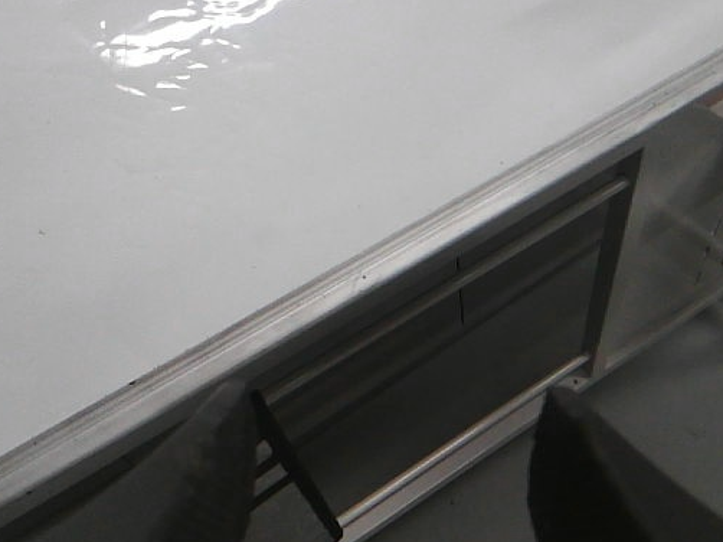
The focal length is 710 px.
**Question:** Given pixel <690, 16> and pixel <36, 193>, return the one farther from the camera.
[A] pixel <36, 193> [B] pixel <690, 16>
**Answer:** [B] pixel <690, 16>

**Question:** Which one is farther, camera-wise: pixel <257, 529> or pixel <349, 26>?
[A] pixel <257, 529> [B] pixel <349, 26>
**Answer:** [A] pixel <257, 529>

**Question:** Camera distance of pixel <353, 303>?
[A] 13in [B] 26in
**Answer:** [A] 13in

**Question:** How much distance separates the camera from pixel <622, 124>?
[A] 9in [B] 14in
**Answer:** [B] 14in

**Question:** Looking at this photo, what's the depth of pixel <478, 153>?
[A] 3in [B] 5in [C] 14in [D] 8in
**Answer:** [C] 14in

